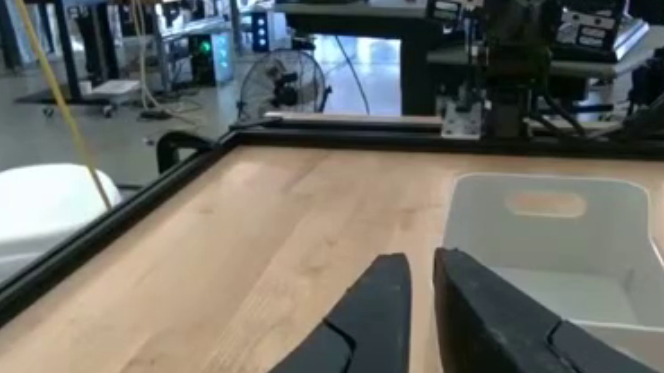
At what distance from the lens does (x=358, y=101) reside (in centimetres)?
334.6

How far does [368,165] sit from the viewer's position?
0.729 meters

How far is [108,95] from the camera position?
4.249 metres

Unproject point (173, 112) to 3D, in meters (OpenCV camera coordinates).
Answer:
(-1.077, -0.510, 4.003)

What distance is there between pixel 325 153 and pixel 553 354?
722 mm

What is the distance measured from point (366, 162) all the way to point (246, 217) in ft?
0.666

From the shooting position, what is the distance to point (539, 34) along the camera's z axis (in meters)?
0.522

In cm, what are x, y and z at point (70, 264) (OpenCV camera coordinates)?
(-22.8, 6.8, 52.2)

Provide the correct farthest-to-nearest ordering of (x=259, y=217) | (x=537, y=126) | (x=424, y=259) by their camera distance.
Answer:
(x=537, y=126), (x=259, y=217), (x=424, y=259)

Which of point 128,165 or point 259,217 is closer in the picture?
point 259,217

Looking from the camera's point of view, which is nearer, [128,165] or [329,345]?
[329,345]

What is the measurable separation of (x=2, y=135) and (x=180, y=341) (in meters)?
4.104

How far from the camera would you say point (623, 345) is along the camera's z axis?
266 mm

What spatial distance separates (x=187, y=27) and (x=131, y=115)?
2.585 feet

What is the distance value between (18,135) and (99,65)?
0.788m

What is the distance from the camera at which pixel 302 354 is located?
69 millimetres

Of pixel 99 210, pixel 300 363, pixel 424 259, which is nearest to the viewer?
pixel 300 363

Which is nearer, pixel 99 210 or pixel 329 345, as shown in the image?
pixel 329 345

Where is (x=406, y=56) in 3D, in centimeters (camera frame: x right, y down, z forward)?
(15.4, -26.8, 118.2)

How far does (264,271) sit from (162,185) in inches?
8.91

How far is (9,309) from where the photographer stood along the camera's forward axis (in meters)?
0.459

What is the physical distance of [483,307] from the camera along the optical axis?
8.0 centimetres

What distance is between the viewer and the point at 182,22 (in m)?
4.458
